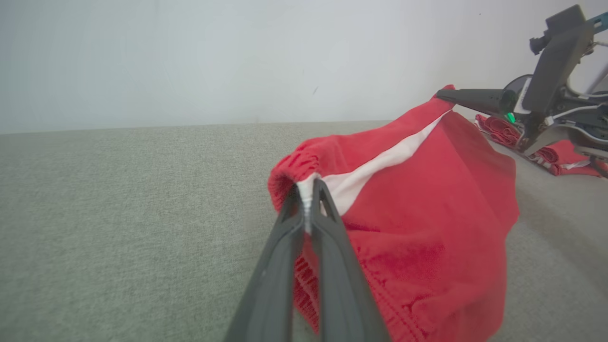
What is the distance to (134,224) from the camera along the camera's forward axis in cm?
15.2

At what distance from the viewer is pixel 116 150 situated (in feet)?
0.71

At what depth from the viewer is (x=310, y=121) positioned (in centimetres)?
54.9

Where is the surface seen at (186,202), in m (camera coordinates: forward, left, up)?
(0.174, 0.089, -0.017)

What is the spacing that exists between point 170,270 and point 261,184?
0.10 metres

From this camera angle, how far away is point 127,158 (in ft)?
0.68

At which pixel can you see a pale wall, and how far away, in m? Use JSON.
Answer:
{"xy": [190, 57], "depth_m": 0.392}

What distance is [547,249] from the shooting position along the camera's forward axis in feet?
0.68

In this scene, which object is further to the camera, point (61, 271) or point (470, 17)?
point (470, 17)

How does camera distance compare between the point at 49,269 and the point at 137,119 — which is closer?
the point at 49,269

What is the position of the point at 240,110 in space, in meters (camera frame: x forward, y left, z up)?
(0.479, 0.131, 0.143)

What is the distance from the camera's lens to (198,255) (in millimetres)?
143

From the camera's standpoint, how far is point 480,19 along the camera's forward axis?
0.53 m

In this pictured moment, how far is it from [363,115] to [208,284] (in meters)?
0.55

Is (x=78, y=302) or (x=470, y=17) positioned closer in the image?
(x=78, y=302)

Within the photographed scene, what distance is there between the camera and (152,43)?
0.36 m

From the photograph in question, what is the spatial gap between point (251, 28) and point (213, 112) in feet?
0.56
